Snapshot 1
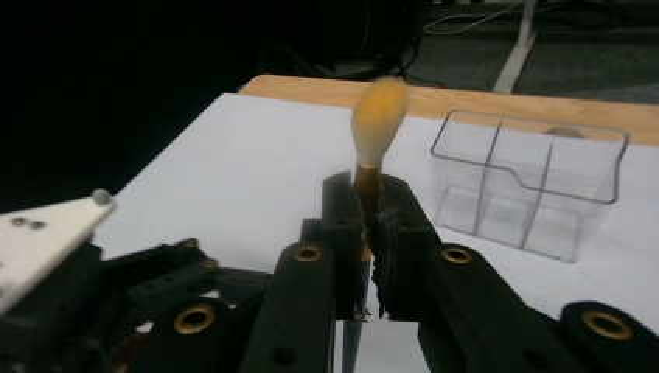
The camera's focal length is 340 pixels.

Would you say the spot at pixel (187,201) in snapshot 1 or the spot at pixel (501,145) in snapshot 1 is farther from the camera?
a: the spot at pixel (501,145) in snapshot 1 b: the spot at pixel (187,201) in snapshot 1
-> b
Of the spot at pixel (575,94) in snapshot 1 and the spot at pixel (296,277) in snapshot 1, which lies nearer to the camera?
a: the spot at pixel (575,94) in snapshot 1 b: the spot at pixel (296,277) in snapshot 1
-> b
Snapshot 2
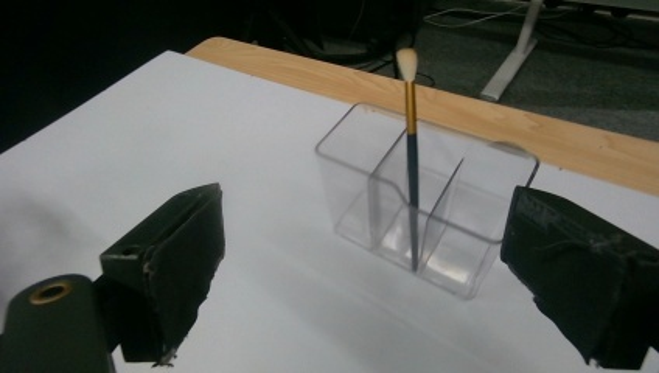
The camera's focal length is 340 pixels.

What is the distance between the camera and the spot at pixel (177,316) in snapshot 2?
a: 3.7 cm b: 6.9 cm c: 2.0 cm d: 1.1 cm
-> b
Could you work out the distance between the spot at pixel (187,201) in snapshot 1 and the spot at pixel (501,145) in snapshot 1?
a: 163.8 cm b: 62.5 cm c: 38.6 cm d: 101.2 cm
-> c
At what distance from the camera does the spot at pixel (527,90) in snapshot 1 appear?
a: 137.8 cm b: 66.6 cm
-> a
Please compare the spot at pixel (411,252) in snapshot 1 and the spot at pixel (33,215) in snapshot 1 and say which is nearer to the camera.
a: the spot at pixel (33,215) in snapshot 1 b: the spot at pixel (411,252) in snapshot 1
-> b
